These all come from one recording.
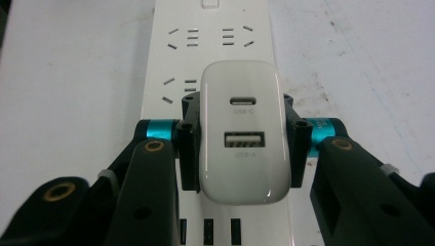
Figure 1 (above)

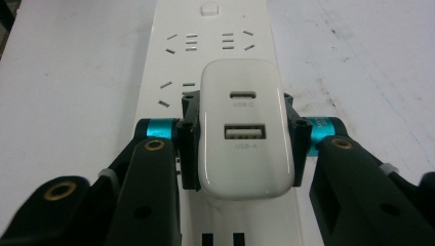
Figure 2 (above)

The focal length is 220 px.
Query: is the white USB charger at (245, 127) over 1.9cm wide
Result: yep
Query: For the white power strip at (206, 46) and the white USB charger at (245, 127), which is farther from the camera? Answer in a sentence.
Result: Of the white power strip at (206, 46) and the white USB charger at (245, 127), the camera is farther from the white power strip.
